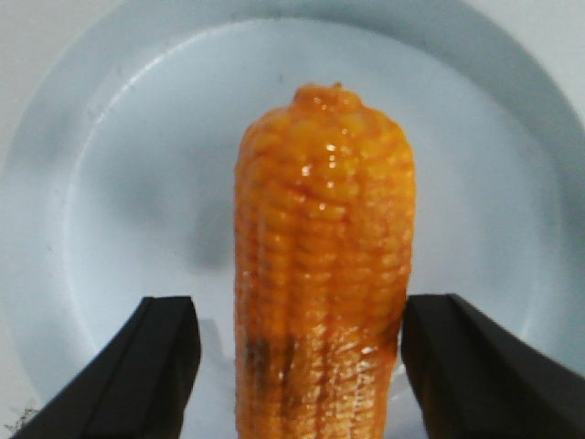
- corn pixel: (324, 256)
- depth to the plate at (137, 183): 147 mm
